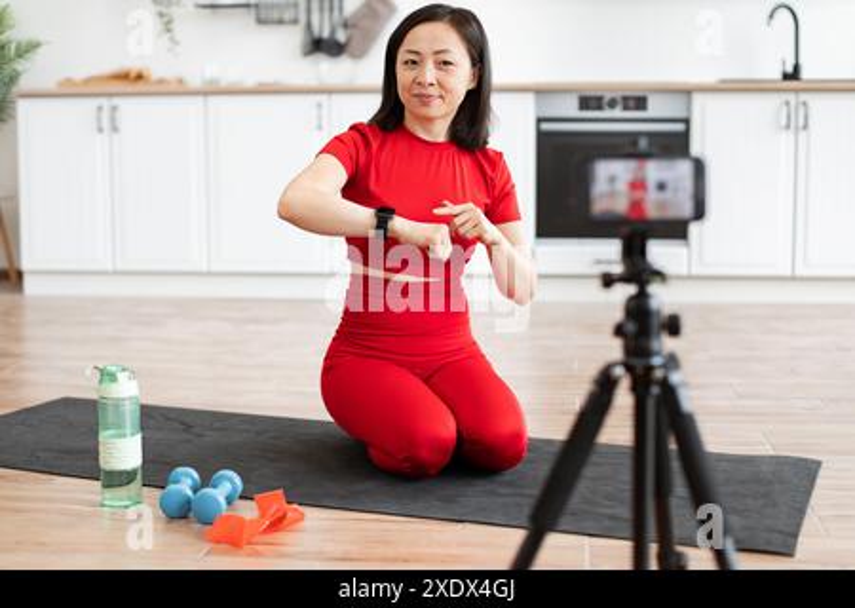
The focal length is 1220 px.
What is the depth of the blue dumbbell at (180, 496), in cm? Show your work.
Endpoints: (189, 466), (169, 518)
True span ≈ 9.1 cm
Span in pixels = √((189 − 169)² + (518 − 466)²) = 56 px
Distance = focal length × true span ÷ span in pixels = 1220 × 9.1 ÷ 56 = 198.2 cm
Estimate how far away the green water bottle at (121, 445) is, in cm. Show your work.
Endpoints: (117, 365), (121, 508)
True span ≈ 24.1 cm
Span in pixels = √((121 − 117)² + (508 − 365)²) = 143 px
Distance = focal length × true span ÷ span in pixels = 1220 × 24.1 ÷ 143 = 205.6 cm
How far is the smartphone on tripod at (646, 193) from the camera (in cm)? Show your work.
Endpoints: (588, 189), (704, 189)
True span ≈ 11.1 cm
Span in pixels = 704 − 588 = 116 px
Distance = focal length × true span ÷ span in pixels = 1220 × 11.1 ÷ 116 = 116.7 cm
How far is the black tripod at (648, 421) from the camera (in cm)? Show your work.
Endpoints: (635, 227), (528, 569)
True span ≈ 35.7 cm
Span in pixels = √((635 − 528)² + (569 − 227)²) = 358 px
Distance = focal length × true span ÷ span in pixels = 1220 × 35.7 ÷ 358 = 121.7 cm
